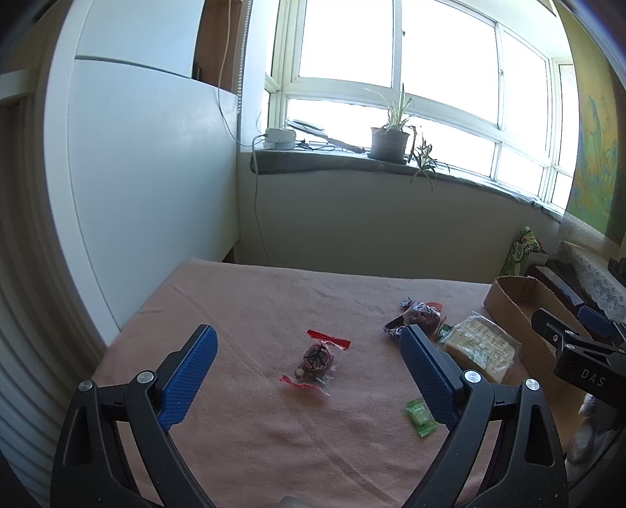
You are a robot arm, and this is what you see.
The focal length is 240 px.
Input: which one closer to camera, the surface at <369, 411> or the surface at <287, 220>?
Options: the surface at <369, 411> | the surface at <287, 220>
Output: the surface at <369, 411>
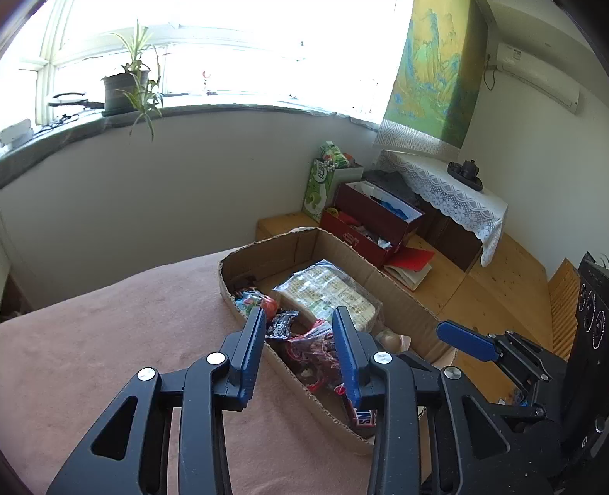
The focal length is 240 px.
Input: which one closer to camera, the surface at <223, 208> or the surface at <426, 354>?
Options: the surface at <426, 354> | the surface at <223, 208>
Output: the surface at <426, 354>
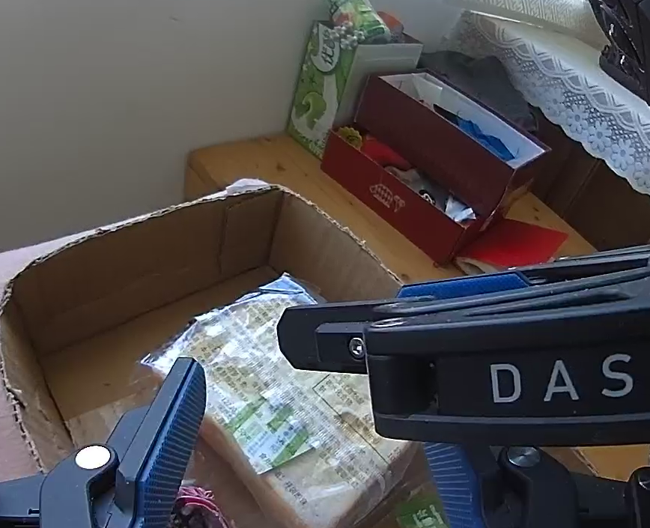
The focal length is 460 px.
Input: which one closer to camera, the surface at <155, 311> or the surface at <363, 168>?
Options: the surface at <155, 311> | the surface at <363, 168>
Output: the surface at <155, 311>
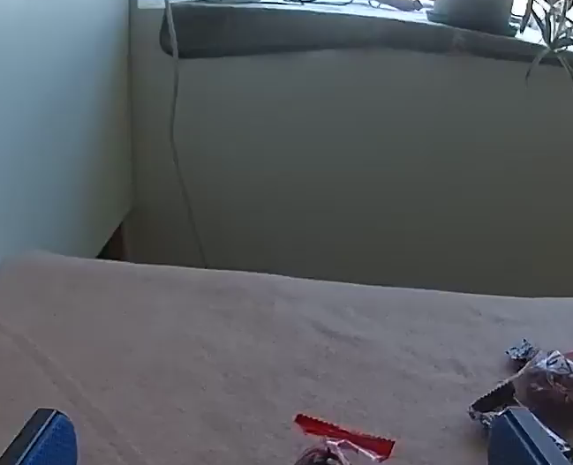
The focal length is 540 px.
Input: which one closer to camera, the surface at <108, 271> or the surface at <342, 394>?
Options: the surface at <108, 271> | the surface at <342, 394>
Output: the surface at <342, 394>
